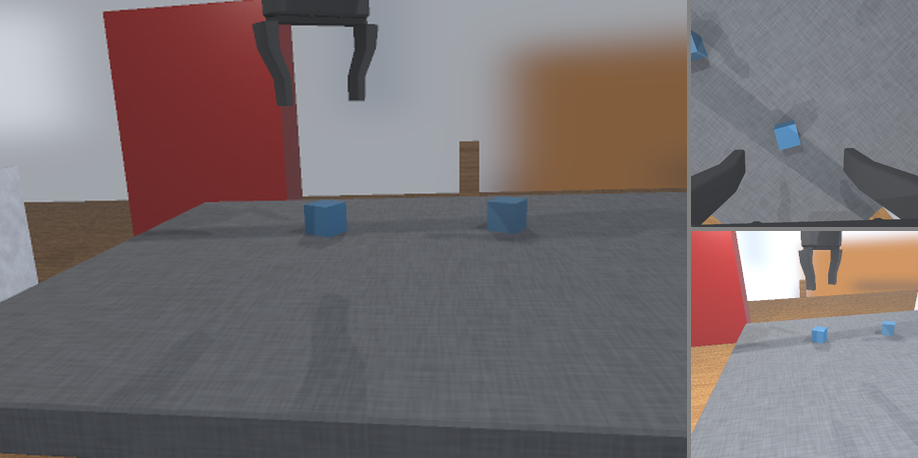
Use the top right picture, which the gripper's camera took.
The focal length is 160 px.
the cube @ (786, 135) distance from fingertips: 0.10 m
